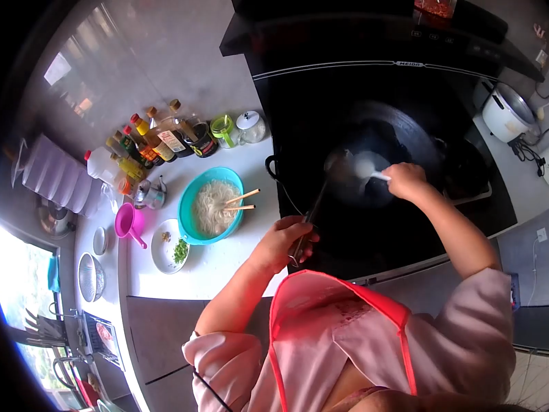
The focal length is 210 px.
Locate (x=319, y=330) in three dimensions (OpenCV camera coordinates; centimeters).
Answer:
(5.9, 18.4, 26.6)

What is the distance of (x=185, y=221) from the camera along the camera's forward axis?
0.600 metres

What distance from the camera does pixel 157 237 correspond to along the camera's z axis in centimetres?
67.3

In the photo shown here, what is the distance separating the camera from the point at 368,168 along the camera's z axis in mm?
520

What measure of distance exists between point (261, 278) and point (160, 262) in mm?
502

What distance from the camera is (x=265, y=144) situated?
71.8 centimetres

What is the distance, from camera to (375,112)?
506 mm

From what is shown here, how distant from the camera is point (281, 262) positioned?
326 millimetres

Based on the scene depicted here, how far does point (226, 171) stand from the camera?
627 millimetres

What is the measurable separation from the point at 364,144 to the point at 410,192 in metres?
0.271

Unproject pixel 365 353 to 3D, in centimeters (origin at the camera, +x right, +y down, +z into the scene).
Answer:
(10.3, 18.4, 19.5)

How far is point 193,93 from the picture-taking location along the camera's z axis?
1.914 feet

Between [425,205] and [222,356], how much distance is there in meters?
0.434

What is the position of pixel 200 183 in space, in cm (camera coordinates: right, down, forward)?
(-23.2, -6.8, 62.9)

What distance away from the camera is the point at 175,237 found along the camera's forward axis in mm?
665

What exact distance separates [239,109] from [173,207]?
440mm
